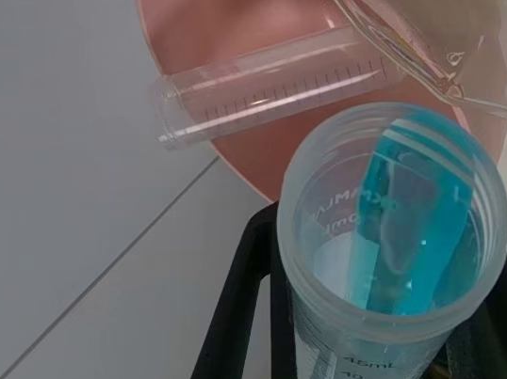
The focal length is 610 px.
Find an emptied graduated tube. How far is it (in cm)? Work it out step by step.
Pixel: (273, 91)
Opposite edges: (264, 48), (284, 118)
Size in pixels = √((284 - 264)² + (118 - 48)²) = 73 px
Actual size ≈ 2.9 cm
Distance = focal length × actual size / size in pixels = 610 × 2.9 / 73 = 24.2 cm
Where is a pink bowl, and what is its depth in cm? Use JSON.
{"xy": [208, 3], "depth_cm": 24.9}
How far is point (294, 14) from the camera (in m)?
0.268
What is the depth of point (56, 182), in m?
0.331
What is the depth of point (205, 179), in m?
0.450
